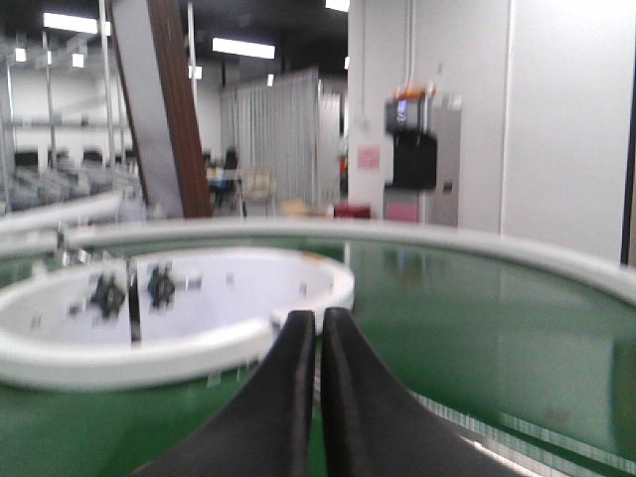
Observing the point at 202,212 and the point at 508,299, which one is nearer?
the point at 508,299

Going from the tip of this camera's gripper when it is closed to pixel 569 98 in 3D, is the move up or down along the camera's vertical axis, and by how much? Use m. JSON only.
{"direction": "up", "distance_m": 0.798}

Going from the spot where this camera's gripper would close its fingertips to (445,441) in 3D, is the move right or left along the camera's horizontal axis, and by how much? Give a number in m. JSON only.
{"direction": "right", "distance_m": 0.017}

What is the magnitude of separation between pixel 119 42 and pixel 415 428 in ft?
7.95

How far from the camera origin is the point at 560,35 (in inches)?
119.49

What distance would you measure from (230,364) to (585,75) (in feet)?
10.09

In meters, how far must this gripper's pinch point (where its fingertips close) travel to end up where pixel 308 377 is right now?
0.03

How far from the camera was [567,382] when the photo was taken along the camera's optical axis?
58.4 cm

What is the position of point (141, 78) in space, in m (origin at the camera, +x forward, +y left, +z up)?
(2.093, 0.741, 0.618)

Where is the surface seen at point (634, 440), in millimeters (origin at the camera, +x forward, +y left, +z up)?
(467, -299, -204)

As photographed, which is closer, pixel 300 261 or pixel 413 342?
pixel 413 342

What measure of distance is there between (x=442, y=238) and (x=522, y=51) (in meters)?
2.37

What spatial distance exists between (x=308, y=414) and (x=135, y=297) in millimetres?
1076

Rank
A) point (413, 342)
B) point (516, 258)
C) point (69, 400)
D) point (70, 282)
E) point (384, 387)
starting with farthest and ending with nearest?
point (516, 258) > point (70, 282) > point (413, 342) > point (69, 400) > point (384, 387)

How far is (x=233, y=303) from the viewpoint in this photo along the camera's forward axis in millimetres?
1142

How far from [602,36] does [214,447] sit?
3440mm

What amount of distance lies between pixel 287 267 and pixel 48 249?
770mm

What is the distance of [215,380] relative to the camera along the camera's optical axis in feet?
2.00

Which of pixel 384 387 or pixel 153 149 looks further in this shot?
pixel 153 149

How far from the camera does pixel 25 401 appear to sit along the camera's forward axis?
1.844ft

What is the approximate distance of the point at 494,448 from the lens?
46.6cm

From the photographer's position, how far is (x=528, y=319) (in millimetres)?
791

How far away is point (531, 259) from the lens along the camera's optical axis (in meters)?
1.17

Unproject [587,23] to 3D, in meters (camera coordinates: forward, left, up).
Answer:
(2.914, -1.586, 1.181)

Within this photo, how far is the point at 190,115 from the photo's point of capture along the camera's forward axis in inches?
79.35

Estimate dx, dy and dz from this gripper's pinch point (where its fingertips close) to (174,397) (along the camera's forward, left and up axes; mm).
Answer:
(447, 163, -168)

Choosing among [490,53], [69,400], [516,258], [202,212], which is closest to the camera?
[69,400]
